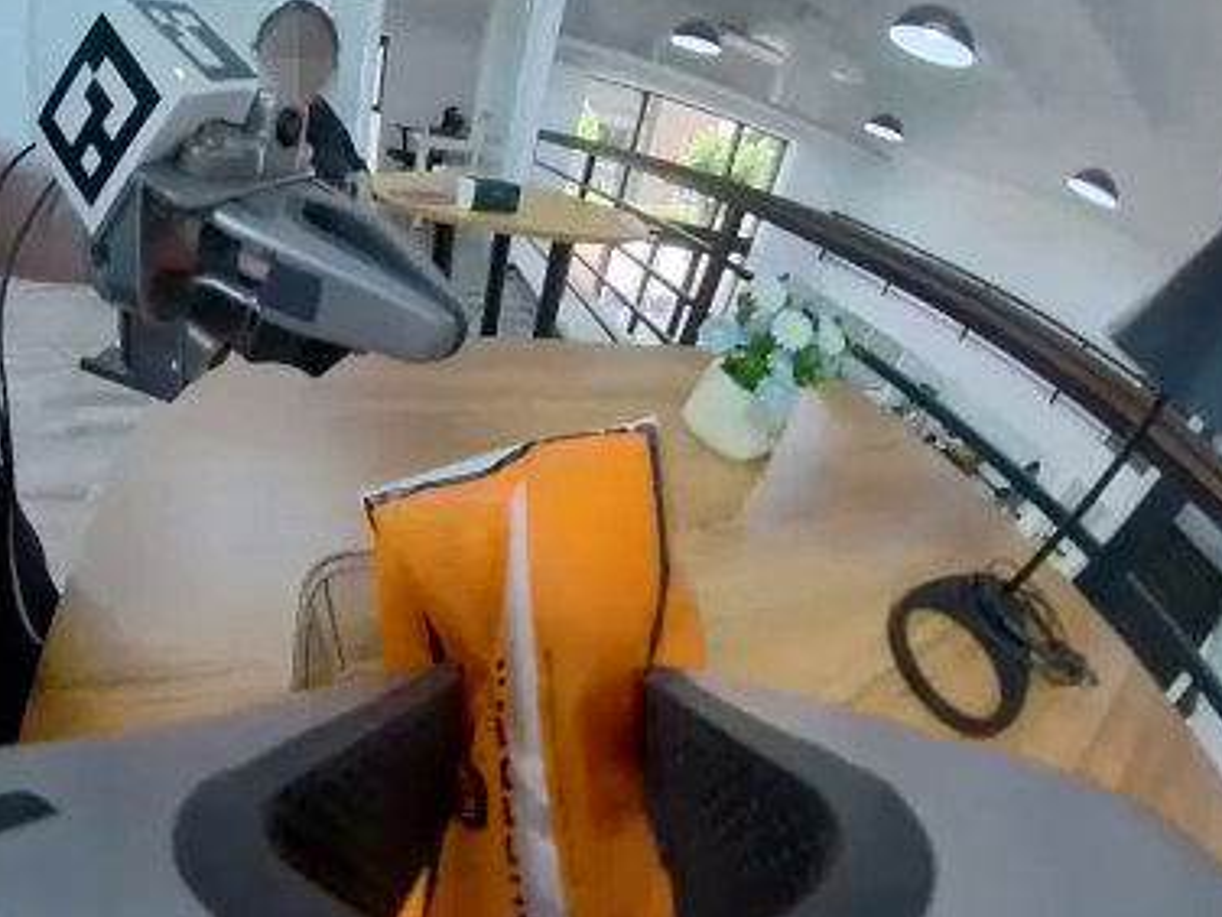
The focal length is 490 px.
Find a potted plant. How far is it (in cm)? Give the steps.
Location: (775, 352)
Endpoints: (707, 324), (791, 401)
Size in pixels = √((791 − 707)² + (401 − 324)²) = 114 px
Actual size ≈ 10.4 cm
Distance from the camera = focal length × actual size ÷ size in pixels = 490 × 10.4 ÷ 114 = 44.7 cm
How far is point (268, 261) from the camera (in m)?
0.161
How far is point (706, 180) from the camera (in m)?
1.476
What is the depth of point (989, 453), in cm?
70.5
